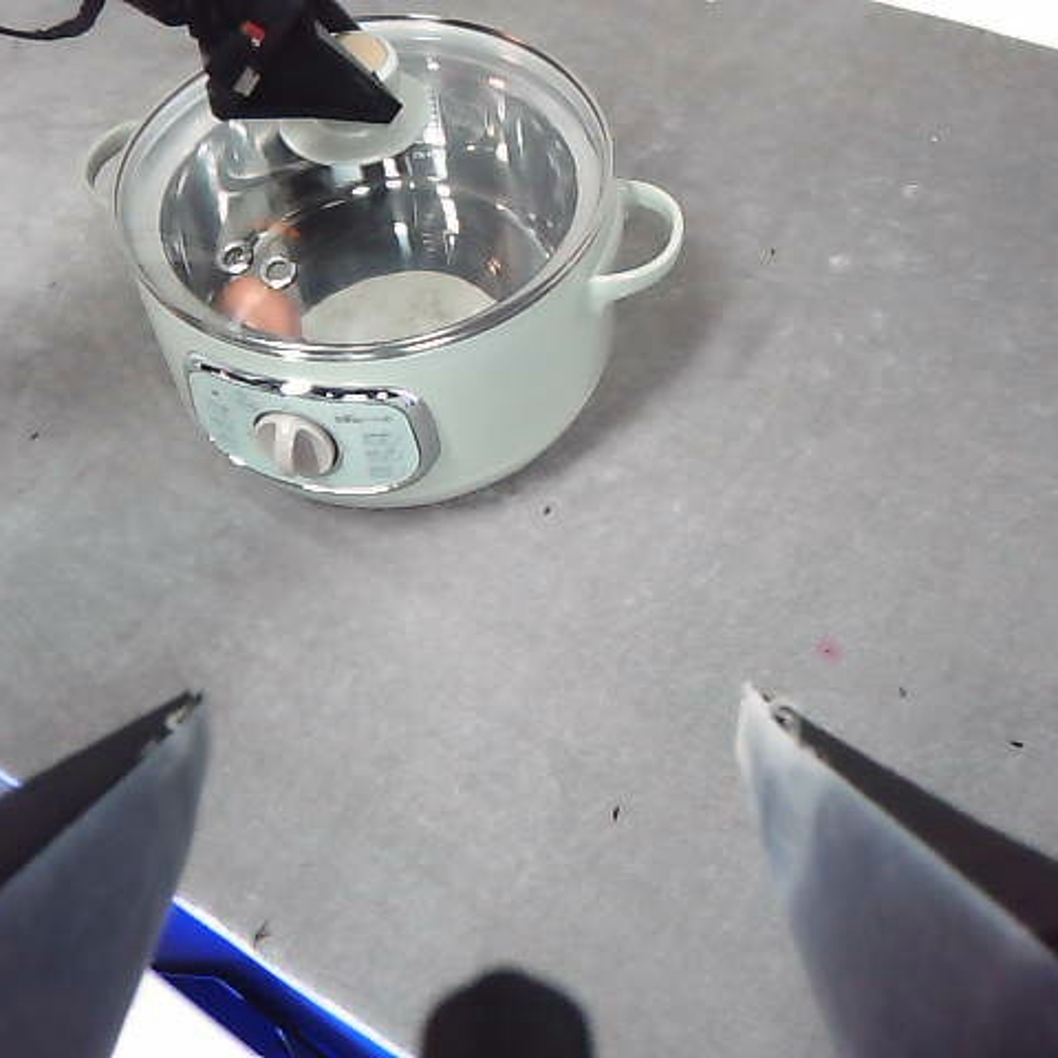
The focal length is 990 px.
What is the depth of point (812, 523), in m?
0.517
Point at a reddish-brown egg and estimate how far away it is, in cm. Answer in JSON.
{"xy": [263, 305], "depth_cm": 52.1}
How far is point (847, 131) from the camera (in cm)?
67.1
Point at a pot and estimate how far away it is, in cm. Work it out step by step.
Pixel: (433, 417)
Edges: (171, 365), (611, 145)
Span in pixels = √((611 − 171)² + (365 − 145)²) = 492 px
Real span ≈ 23.3 cm
Distance = focal length × real span ÷ span in pixels = 990 × 23.3 ÷ 492 = 46.9 cm
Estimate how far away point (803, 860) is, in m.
0.114
